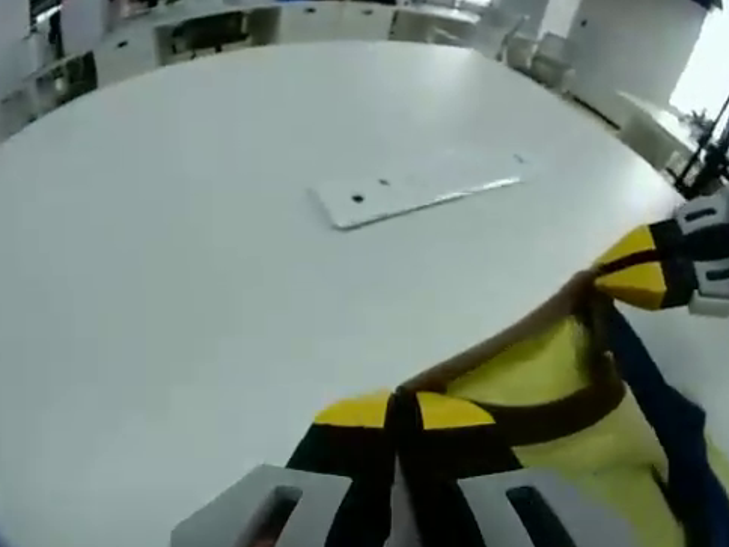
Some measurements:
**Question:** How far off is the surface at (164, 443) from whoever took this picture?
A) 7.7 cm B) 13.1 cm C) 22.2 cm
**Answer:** B)

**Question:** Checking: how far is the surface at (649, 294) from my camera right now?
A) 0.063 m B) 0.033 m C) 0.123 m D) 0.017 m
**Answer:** C)

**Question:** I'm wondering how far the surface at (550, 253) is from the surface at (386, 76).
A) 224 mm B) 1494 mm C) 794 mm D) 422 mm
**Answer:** D)

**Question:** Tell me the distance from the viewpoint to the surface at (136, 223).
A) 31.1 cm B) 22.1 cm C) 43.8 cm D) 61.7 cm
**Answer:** B)

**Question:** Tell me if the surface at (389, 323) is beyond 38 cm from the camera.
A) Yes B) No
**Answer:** B)

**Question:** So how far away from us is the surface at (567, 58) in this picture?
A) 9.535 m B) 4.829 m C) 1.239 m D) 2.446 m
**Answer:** D)

